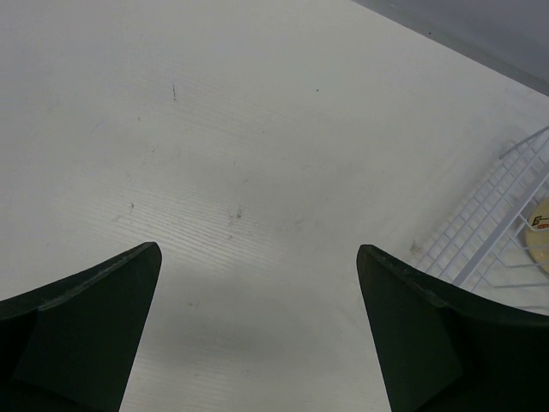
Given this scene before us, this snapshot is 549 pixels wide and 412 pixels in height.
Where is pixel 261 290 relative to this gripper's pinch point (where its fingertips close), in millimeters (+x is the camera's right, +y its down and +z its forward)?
(-4, 56, 162)

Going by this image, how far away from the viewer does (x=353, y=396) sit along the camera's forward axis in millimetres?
317

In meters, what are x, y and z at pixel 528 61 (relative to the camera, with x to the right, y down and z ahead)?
(0.341, -0.198, 0.438)

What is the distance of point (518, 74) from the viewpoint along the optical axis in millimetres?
443

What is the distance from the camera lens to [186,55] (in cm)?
32.9

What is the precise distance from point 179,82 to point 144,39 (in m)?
0.054

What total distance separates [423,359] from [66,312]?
0.092m

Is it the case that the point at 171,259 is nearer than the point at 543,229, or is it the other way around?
the point at 171,259

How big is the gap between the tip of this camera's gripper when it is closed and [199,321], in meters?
0.175

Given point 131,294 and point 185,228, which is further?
point 185,228

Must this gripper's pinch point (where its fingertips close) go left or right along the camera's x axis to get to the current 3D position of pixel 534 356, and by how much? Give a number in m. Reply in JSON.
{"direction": "right", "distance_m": 0.046}

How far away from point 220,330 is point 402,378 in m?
0.222

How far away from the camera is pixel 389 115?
373 millimetres

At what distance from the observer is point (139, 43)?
320 millimetres

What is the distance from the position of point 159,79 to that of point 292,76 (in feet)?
0.441

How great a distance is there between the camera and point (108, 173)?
0.295 metres

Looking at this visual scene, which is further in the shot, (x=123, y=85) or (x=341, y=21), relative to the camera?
(x=341, y=21)

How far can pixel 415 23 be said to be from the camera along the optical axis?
1.357 ft

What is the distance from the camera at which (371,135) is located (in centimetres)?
36.4

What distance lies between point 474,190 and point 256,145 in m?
0.261

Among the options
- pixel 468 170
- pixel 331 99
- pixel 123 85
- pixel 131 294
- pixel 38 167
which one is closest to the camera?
pixel 131 294

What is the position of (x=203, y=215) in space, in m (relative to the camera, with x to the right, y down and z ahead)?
(-0.062, 0.003, 0.309)

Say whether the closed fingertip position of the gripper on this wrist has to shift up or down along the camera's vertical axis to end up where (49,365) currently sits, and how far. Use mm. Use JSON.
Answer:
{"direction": "down", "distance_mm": 19}

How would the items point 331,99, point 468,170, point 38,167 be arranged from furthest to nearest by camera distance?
point 468,170 → point 331,99 → point 38,167

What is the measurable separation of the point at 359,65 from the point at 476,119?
0.161 m

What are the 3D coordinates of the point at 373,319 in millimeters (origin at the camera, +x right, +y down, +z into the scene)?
(39, 42, 129)

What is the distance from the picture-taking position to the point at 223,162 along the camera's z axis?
32.1cm
